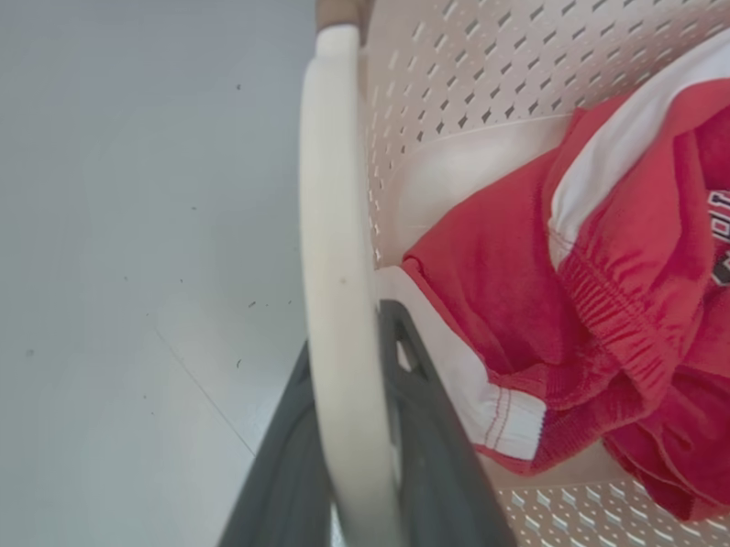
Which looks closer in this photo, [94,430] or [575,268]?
[575,268]

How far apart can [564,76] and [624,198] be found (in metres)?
0.071

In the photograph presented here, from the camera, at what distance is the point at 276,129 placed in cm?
24.6

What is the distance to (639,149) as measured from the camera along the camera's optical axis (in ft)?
0.529

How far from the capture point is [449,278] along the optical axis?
7.14 inches

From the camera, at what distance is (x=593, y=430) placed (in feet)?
0.537

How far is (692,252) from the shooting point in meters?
0.152

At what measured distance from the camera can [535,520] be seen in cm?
19.6

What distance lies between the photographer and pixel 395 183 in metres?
0.214

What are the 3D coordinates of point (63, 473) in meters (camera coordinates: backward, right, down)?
(-0.244, -0.161, 0.107)

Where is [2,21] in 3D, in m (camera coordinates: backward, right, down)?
(-0.247, -0.211, -0.146)

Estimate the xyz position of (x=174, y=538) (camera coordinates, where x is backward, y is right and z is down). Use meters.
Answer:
(-0.243, -0.100, 0.140)

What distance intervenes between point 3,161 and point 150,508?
0.681ft

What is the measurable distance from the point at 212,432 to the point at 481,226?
17.6 centimetres

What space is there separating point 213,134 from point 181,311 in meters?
0.098

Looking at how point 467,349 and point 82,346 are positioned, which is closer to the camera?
point 467,349

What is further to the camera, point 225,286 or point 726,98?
point 225,286

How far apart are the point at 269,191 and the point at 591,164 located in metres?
0.159

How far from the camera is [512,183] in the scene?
19.4cm

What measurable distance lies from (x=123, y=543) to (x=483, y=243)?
0.243 metres

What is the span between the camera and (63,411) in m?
0.244
